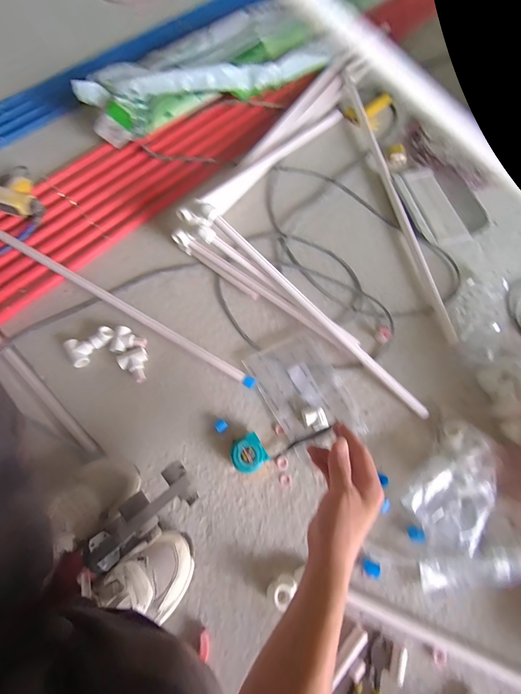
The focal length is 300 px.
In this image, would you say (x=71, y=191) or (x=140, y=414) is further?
(x=71, y=191)

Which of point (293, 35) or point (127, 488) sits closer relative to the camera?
point (127, 488)

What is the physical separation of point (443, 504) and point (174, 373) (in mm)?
545

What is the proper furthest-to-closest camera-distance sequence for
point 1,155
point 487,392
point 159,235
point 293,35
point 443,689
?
point 293,35 → point 1,155 → point 159,235 → point 487,392 → point 443,689

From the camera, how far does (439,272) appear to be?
2.397 feet

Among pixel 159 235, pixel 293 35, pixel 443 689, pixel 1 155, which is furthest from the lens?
pixel 293 35

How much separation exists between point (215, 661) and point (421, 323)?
0.731 metres

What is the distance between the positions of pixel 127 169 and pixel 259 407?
27.88 inches

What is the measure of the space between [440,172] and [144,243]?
2.554 feet

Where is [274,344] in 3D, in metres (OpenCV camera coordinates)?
(0.030, -0.006, 0.649)

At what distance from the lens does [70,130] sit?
2.797ft

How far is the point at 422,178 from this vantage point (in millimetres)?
827

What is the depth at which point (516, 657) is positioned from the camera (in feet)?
1.584

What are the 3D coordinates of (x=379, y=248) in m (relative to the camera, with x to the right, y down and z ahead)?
(0.297, -0.245, 0.751)

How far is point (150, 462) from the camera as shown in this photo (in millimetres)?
569

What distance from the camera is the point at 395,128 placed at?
891 mm

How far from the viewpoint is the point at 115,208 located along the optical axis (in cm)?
75.4

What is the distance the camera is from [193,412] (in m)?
0.592

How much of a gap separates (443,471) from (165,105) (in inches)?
42.55

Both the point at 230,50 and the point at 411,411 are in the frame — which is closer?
the point at 411,411

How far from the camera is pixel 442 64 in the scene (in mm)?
1079

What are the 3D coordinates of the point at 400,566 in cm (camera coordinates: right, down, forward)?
(23.9, 37.4, 51.3)

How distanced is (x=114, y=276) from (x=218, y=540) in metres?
0.587
